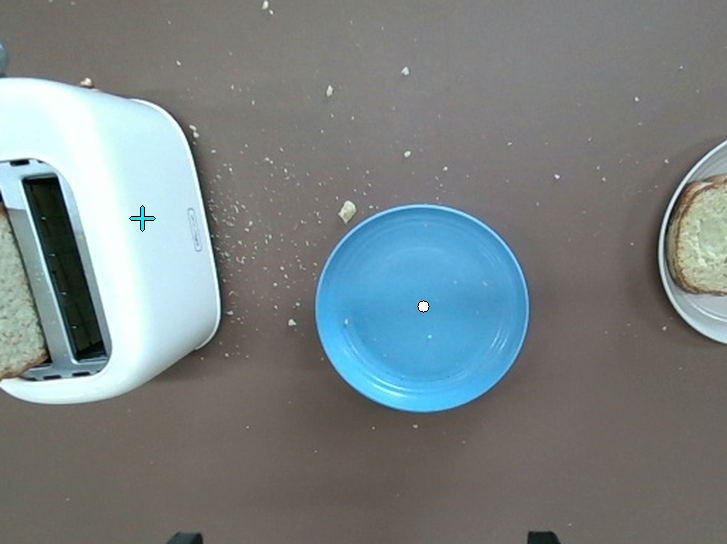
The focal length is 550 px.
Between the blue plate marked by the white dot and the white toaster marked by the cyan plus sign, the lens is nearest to the white toaster.
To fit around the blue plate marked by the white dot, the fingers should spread 7.8 in.
